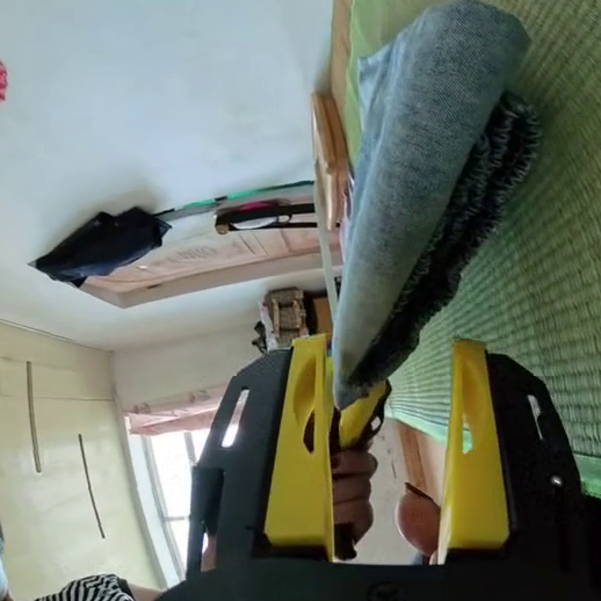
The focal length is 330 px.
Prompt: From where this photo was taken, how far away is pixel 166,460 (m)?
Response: 4.992 metres.

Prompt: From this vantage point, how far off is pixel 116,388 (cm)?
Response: Its depth is about 489.6 centimetres.

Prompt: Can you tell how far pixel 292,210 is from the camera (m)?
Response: The depth is 2.109 metres.

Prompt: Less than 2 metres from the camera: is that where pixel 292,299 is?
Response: no

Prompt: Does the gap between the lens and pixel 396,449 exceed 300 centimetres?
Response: yes

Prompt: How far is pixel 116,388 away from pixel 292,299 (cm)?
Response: Close to 344.2 centimetres.

